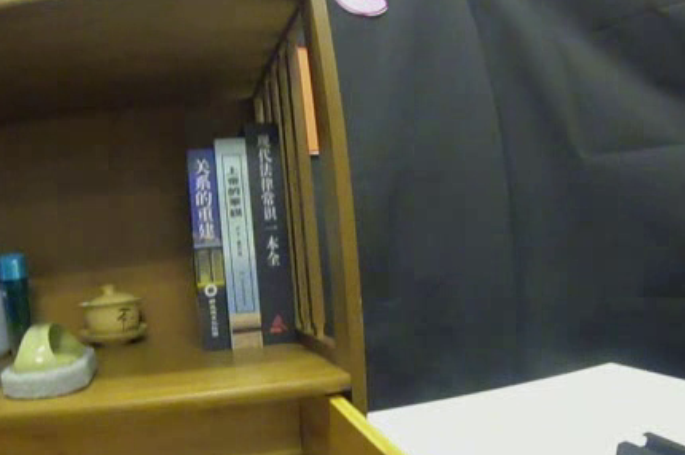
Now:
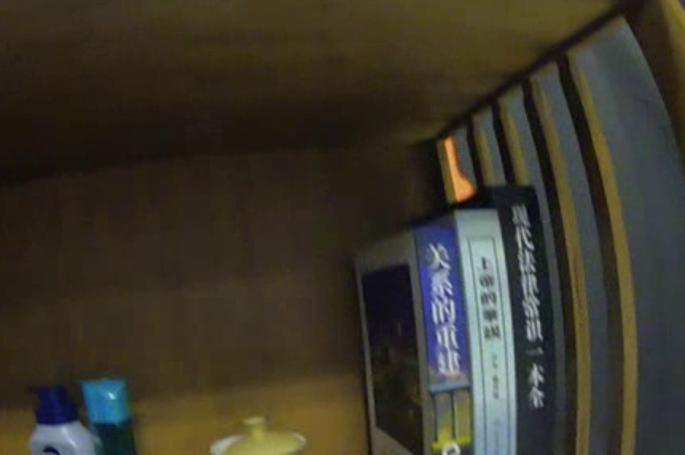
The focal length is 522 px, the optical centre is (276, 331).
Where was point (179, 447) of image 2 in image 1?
[61, 306]
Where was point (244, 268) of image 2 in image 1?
[113, 186]
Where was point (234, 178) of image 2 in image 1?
[111, 126]
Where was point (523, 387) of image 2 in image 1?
[261, 250]
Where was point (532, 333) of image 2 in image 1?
[269, 215]
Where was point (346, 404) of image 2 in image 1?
[179, 280]
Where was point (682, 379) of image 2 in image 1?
[537, 308]
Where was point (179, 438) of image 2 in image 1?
[62, 300]
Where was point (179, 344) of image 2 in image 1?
[66, 237]
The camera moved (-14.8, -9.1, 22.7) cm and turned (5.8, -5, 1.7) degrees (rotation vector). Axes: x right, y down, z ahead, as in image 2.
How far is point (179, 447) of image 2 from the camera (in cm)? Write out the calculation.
In image 1: (61, 306)
Lens distortion: too large to triangulate
Depth ≈ 52.2 cm
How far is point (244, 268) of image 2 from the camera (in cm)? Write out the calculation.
In image 1: (113, 186)
Lens distortion: too large to triangulate
Depth ≈ 52.2 cm
